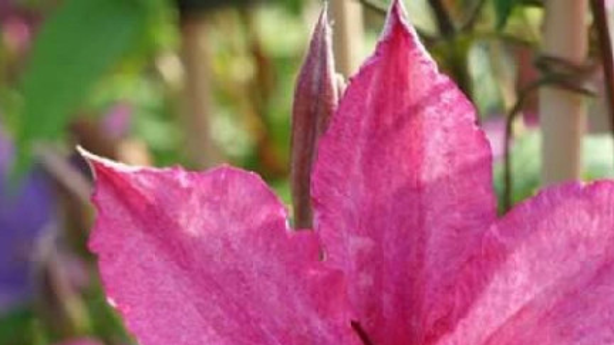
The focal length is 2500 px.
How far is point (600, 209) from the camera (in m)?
0.451
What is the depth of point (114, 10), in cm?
75.4
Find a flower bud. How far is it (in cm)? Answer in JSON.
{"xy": [313, 117], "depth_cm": 48.3}
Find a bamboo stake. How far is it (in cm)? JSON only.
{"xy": [196, 91], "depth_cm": 81.5}
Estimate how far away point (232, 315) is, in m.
0.465
